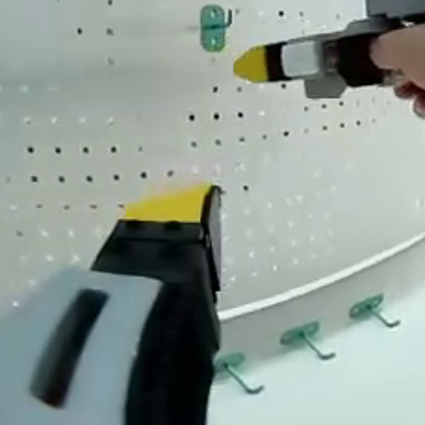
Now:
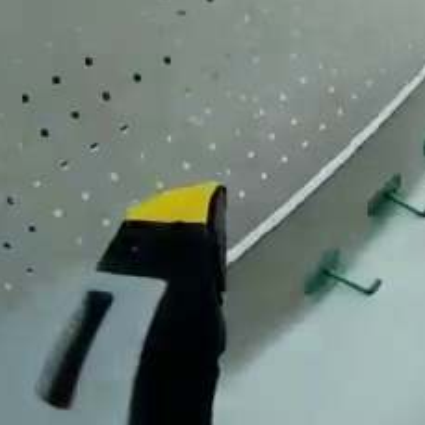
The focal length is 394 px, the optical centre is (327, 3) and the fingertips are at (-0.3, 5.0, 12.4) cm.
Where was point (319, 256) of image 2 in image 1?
[226, 356]
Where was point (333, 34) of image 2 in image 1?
[310, 200]
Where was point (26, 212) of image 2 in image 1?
out of view
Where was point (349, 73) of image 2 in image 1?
[314, 235]
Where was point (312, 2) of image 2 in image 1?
[301, 169]
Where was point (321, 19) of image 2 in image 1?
[304, 185]
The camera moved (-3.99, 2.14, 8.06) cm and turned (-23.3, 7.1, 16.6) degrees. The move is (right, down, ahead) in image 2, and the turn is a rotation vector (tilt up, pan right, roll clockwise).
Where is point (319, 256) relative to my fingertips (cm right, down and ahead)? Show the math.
Match in image 1: (226, 356)
Lens distortion: too large to triangulate
Depth by eye ≈ 26.1 cm
Right of the camera ≈ -0.6 cm
Down from the camera ≈ 19.8 cm
Offset = (right, down, depth) − fingertips = (-0.6, 19.8, 26.1) − (-0.3, 5.0, 12.4) = (-0.3, 14.8, 13.7) cm
If I closed now, would that point be between the fingertips? no
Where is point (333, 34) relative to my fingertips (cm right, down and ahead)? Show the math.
Match in image 1: (310, 200)
Lens distortion: too large to triangulate
Depth by eye ≈ 37.1 cm
Right of the camera = (x − centre x) × depth / focal length = (333 − 327) × 37.1 / 394 = 0.6 cm
Down from the camera = (y − centre y) × depth / focal length = (34 − 3) × 37.1 / 394 = 2.9 cm
Offset = (right, down, depth) − fingertips = (0.6, 2.9, 37.1) − (-0.3, 5.0, 12.4) = (0.9, -2.1, 24.7) cm
If I closed now, would that point be between the fingertips? no
